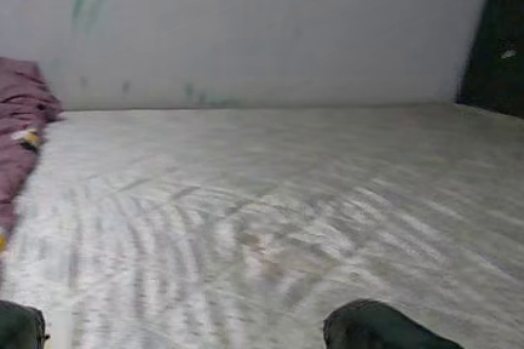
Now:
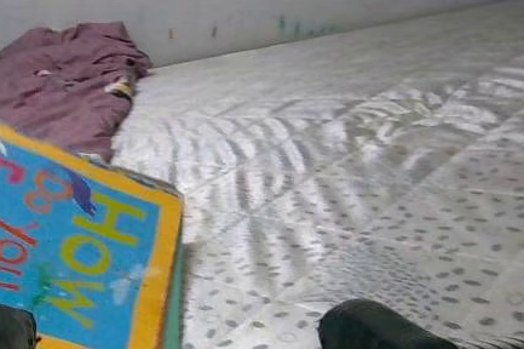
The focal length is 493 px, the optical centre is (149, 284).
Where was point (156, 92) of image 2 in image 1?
[65, 145]
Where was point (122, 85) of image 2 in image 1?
[30, 134]
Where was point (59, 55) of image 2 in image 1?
out of view
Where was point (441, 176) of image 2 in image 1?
[305, 307]
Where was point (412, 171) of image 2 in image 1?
[284, 297]
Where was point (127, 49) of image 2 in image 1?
[39, 91]
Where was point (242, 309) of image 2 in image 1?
out of view
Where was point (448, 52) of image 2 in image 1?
[323, 157]
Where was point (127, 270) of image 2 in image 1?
out of view
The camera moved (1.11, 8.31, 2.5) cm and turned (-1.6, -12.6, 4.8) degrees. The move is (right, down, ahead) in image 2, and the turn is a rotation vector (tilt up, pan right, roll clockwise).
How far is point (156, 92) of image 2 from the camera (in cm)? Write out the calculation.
In image 1: (65, 145)
Lens distortion: small
With the camera's turn undone = (65, 145) rotated by (1.6, 12.6, -4.8) degrees = (162, 135)
Parallax in y = 135 − 92 = 43 px
Pixels from centre = 135 − 284 = -149 px
Depth = (focal length × move down − pixels from centre × move ahead) / parallax = (493 × 8.31 − (-149) × 2.5) / 43 = (4096.83 − (-372.5)) / 43 = 4469.33 / 43 = 103.9 cm
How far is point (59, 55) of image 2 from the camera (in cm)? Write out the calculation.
In image 1: out of view, so can't triangulate
Depth by eye ≈ 123.8 cm
